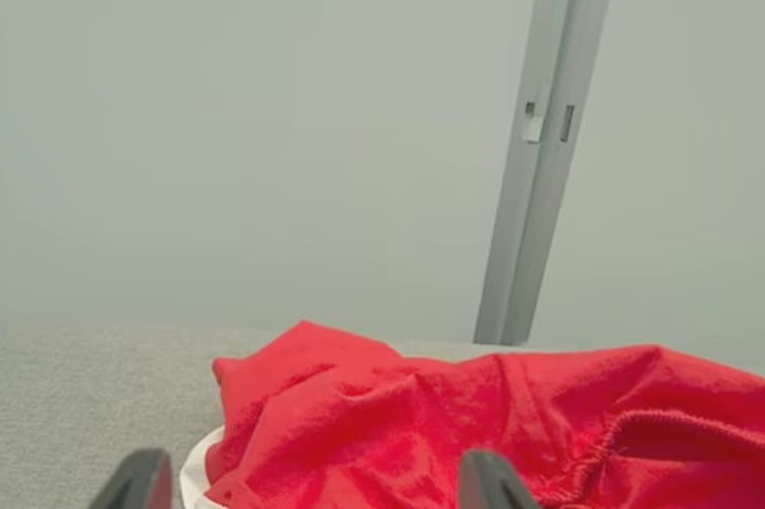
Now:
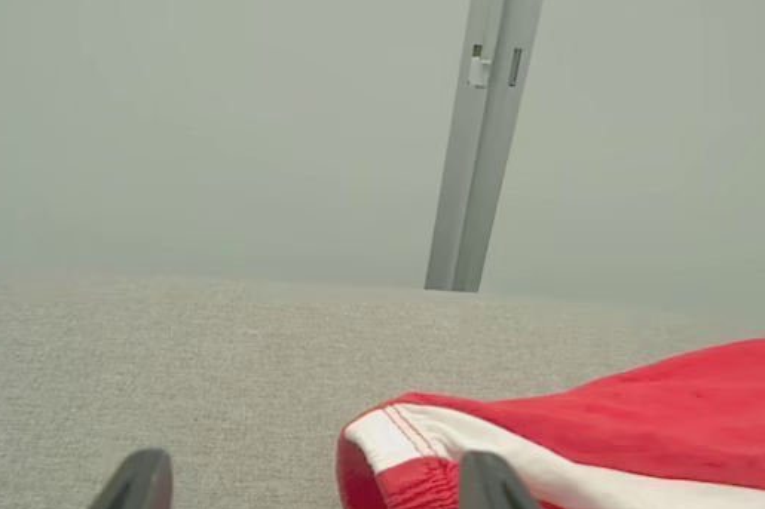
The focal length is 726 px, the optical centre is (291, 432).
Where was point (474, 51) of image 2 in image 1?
[527, 108]
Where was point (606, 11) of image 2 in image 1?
[659, 69]
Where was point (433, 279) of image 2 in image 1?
[481, 335]
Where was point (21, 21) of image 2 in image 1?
[87, 83]
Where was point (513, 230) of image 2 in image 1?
[563, 282]
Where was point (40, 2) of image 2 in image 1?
[106, 65]
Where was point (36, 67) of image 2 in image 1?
[100, 126]
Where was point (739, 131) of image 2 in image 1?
out of view
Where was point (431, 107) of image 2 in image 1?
[483, 163]
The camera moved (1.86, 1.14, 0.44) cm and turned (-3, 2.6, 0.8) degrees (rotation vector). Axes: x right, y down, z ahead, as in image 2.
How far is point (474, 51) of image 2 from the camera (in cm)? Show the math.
Same point in image 1: (527, 108)
Lens distortion: small
Without the rotation = (527, 108) rotated by (3, -2.6, -0.8) degrees = (492, 63)
Shift in x = 492 - 474 = 18 px
Pixels from centre = 492 - 291 = 201 px
Depth = (focal length · move right - pixels from centre · move ahead) / shift = (726 · 1.86 - 201 · 0.44) / 18 = (1350.36 - 88.44) / 18 = 1261.92 / 18 = 70.1 cm
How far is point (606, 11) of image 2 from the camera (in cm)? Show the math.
Same point in image 1: (659, 69)
Lens distortion: too large to triangulate
Estimated depth ≈ 69.4 cm
